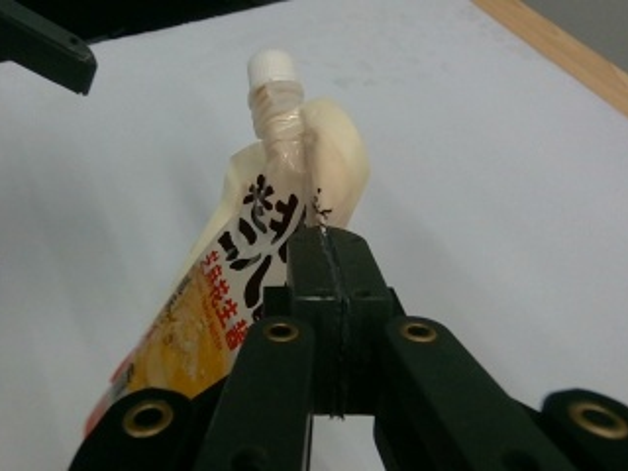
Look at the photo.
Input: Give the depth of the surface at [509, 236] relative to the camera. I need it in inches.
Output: 10.4in
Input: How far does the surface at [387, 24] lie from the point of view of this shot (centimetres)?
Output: 38.1cm
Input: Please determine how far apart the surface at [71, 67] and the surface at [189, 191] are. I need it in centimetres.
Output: 10.2cm
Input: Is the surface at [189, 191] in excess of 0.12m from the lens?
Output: yes
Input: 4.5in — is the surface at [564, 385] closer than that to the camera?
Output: no
